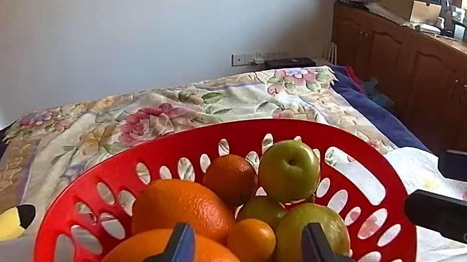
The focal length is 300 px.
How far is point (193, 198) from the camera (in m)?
0.204
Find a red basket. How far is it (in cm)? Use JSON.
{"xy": [100, 199], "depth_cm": 21.0}
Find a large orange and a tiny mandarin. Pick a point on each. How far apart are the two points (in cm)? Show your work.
Large orange: at (167, 203), depth ≈ 19.4 cm
Tiny mandarin: at (250, 238), depth ≈ 18.5 cm
Difference in the image plane ≈ 6.0 cm
Depth difference = 19.4 - 18.5 = 0.9 cm
Straight-line distance = √(difference in the image plane² + depth difference²) = √(6.0² + 0.9²) = 6.1 cm
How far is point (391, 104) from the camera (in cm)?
154.7
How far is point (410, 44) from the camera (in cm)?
133.6
